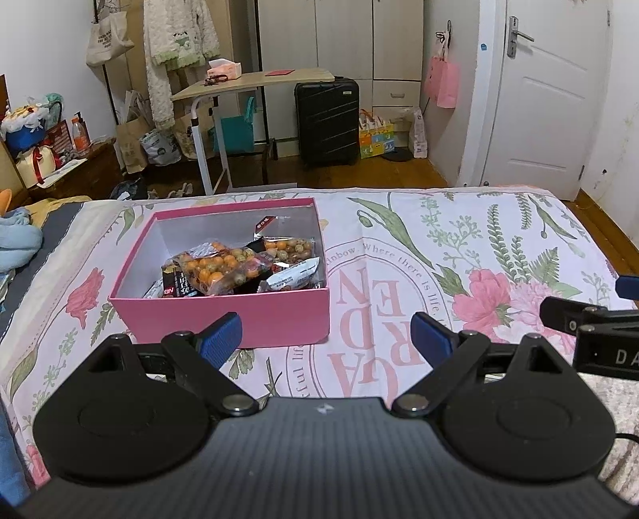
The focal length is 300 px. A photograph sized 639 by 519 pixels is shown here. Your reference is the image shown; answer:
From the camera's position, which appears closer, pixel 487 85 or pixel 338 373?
pixel 338 373

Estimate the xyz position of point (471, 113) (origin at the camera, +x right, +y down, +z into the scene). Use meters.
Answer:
(0.732, -0.654, 1.240)

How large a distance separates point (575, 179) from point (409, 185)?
1.179 meters

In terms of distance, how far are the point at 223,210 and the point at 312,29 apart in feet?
4.997

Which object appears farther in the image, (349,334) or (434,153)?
(434,153)

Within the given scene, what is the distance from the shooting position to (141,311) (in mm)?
320

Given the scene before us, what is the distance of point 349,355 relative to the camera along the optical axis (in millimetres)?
374

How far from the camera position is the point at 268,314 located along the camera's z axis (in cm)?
34.0

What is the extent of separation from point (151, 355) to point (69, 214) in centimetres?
96.5

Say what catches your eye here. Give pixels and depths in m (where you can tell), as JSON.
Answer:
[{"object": "snack packets", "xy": [218, 270], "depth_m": 0.353}, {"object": "floral bedspread", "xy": [459, 224], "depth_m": 0.578}, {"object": "open pink box", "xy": [219, 305]}]

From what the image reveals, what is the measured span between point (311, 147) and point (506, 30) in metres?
1.293

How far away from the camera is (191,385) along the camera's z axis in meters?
0.067

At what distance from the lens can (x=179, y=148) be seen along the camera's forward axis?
5.096 ft

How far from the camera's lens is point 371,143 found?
1.832 m

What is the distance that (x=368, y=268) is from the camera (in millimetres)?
497

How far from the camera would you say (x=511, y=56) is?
1007mm

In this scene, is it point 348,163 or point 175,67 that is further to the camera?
point 348,163

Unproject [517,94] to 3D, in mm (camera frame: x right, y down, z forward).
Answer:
(983, -767, 1128)
